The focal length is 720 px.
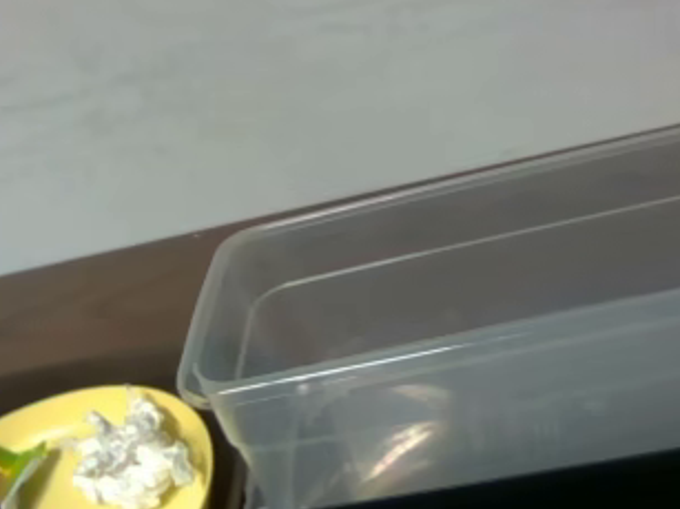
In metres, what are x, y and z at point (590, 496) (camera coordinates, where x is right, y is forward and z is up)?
(0.090, 0.253, -0.087)

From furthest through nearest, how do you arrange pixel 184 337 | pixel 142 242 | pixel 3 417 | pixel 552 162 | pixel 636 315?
pixel 142 242 → pixel 184 337 → pixel 3 417 → pixel 552 162 → pixel 636 315

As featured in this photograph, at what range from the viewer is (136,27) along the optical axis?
0.559 metres

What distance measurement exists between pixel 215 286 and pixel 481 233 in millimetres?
131

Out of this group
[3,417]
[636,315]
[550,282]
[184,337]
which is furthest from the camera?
[184,337]

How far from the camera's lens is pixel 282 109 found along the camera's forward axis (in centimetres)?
58.4

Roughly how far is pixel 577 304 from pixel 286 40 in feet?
1.027

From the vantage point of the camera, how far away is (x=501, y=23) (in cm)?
55.1

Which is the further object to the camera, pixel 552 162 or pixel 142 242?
pixel 142 242

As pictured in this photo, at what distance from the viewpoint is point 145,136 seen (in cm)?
59.6

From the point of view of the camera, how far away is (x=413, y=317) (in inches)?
14.57

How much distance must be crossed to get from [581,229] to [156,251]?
38.2 cm

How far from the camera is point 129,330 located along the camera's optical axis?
0.509 m

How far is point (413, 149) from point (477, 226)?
257 mm

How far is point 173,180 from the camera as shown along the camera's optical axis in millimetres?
612

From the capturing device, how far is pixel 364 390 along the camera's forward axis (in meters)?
0.246

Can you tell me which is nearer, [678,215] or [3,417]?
[678,215]

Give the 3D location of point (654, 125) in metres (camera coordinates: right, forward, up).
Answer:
(0.255, 0.583, 0.105)

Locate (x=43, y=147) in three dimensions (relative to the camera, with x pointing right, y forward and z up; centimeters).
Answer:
(-24.5, 60.2, 8.8)

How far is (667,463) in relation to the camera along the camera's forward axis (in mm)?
245

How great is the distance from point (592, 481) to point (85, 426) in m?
0.280

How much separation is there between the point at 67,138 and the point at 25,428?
0.902ft

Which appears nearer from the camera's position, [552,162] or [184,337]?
[552,162]
